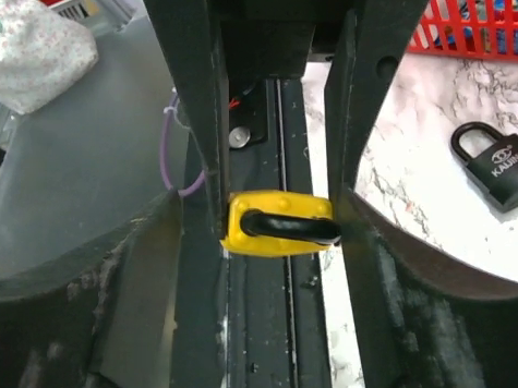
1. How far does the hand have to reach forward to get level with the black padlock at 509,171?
about 0.125 m
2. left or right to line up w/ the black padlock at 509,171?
right
